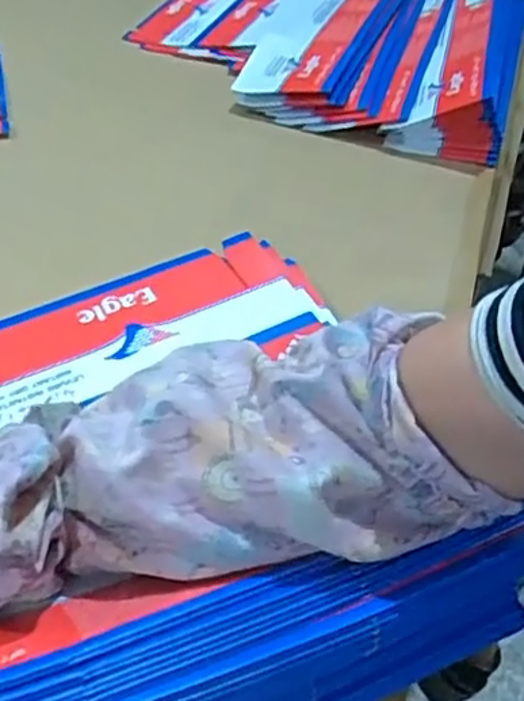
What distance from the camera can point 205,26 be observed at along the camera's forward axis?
940 mm

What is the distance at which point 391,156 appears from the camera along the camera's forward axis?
744 mm

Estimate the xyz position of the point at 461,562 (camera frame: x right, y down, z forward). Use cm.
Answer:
(9.0, 9.5, 35.1)

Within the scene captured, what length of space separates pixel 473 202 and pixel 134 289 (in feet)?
1.24

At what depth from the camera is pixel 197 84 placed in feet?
2.73

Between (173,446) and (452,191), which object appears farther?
(452,191)

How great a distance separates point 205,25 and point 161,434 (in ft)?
2.45

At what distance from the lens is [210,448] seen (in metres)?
0.33

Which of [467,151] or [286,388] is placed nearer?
[286,388]

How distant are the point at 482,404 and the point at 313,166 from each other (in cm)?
54.0

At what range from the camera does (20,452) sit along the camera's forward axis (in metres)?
0.33

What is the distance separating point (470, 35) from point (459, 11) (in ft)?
0.30

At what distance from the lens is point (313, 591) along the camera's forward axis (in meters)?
0.33

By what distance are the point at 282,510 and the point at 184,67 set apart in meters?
0.66

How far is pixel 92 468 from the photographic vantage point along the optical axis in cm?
33.1

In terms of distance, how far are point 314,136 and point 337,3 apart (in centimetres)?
26.9

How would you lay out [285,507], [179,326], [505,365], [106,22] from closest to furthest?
[505,365] → [285,507] → [179,326] → [106,22]

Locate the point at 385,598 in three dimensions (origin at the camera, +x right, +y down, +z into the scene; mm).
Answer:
(53, 106, 337)

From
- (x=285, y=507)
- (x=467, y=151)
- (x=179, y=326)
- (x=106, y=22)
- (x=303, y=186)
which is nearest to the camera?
(x=285, y=507)

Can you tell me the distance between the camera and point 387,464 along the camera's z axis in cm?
34.2

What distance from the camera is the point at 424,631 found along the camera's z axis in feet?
1.15

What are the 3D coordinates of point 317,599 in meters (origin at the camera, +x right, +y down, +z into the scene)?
(0.023, 0.104, 0.330)

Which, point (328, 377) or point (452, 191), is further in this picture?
point (452, 191)
